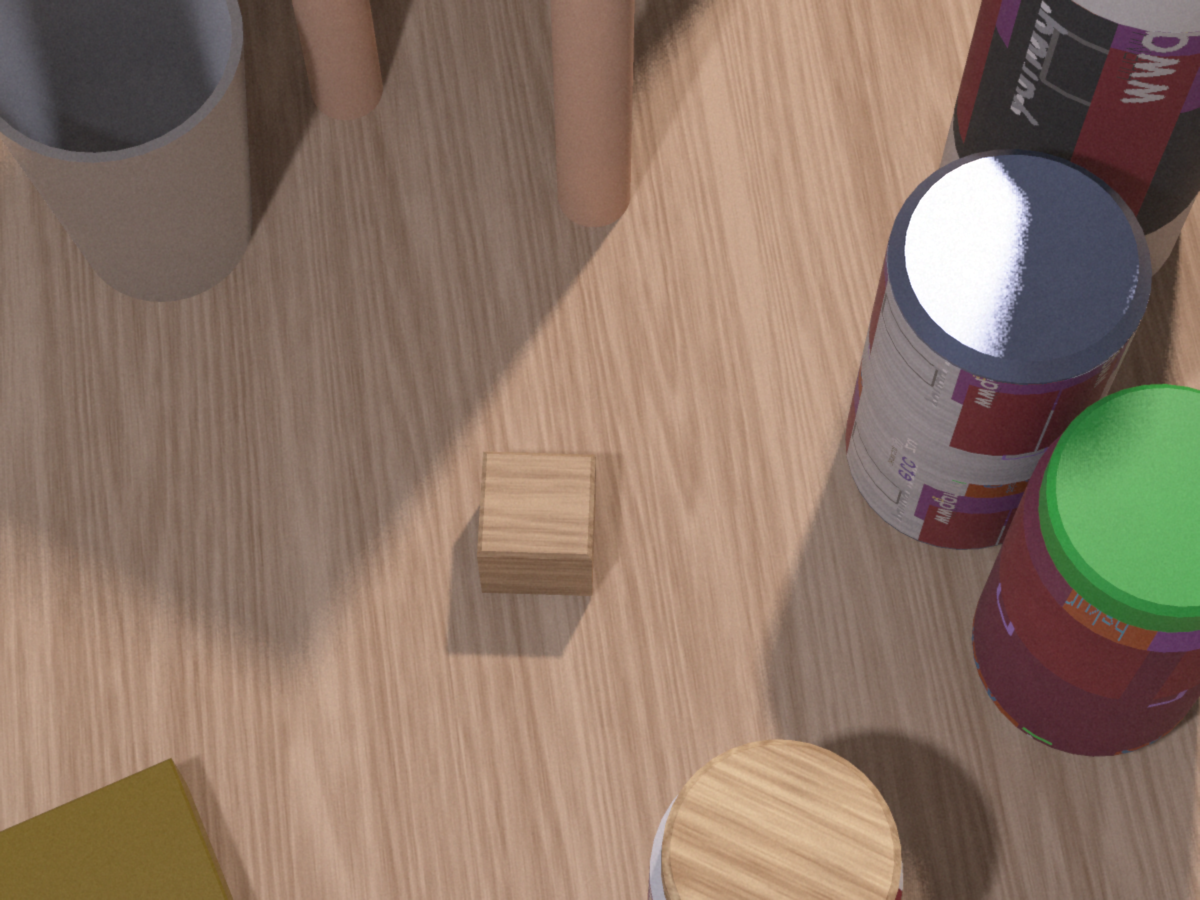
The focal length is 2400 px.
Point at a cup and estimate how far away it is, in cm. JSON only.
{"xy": [125, 97], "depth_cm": 71.8}
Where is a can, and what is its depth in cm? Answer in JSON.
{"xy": [990, 338], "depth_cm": 58.7}
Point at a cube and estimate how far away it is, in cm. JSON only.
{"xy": [537, 523], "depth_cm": 66.5}
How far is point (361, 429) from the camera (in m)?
0.711
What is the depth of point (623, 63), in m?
0.660
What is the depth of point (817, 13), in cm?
76.9
